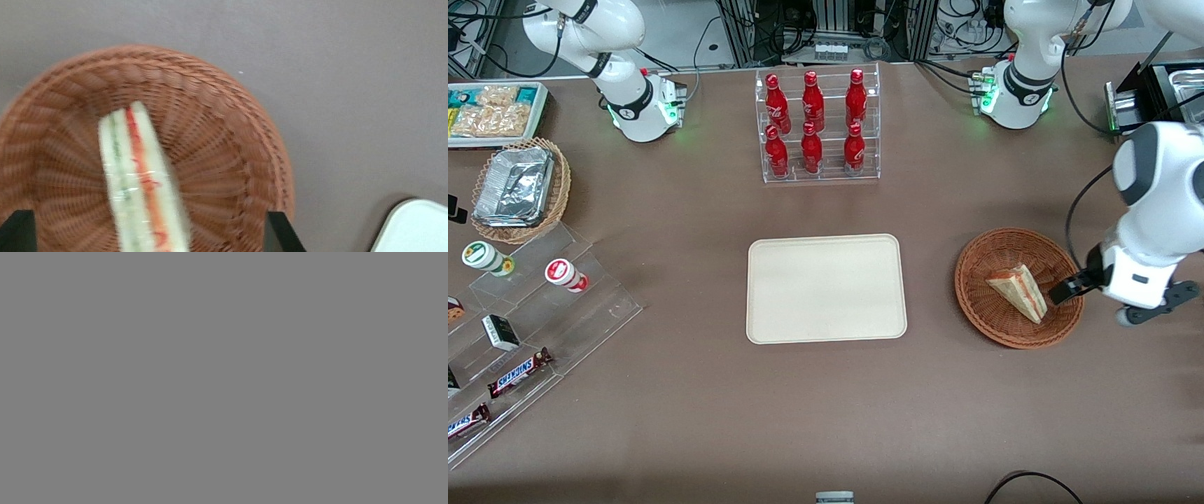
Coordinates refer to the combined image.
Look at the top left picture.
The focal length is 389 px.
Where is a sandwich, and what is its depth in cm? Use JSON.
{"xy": [141, 193], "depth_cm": 31.5}
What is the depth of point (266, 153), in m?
0.357
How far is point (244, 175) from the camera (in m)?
0.399
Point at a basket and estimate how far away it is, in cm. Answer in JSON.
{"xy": [229, 148], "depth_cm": 39.7}
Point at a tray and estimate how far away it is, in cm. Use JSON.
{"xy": [439, 249], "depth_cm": 42.5}
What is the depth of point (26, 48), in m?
0.393
